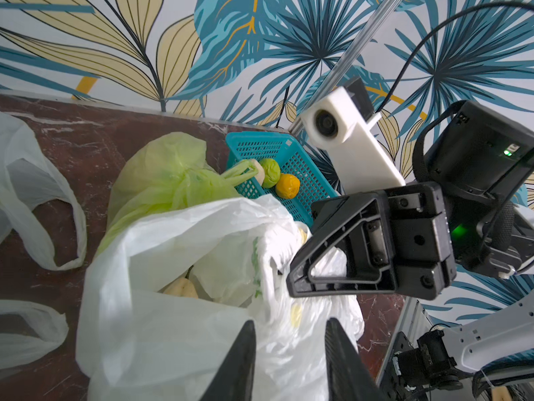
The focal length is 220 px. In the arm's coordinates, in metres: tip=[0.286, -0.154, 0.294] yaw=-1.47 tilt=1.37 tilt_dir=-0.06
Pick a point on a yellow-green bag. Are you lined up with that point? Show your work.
Yellow-green bag: at (168, 180)
Where the gripper would land if it went straight down: below the picture
Offset right in the picture ≈ -0.081 m
Offset up in the picture ≈ 0.190 m
Picture right, in the arm's axes = (cos(yaw), sin(yaw)) = (cos(-1.47), sin(-1.47)) = (0.101, -0.995)
Picture up, in the arm's axes = (-sin(yaw), cos(yaw)) = (0.995, 0.101)
Move = offset right × picture right + offset up × picture up = -0.081 × (0.101, -0.995) + 0.190 × (0.995, 0.101) = (0.181, 0.100) m
Goal = tip + move = (0.286, -0.154) + (0.181, 0.100) = (0.467, -0.054) m
Length of the move = √(0.181² + 0.100²) = 0.207 m
Lined up (within 0.02 m)? 0.207 ≥ 0.02, so no
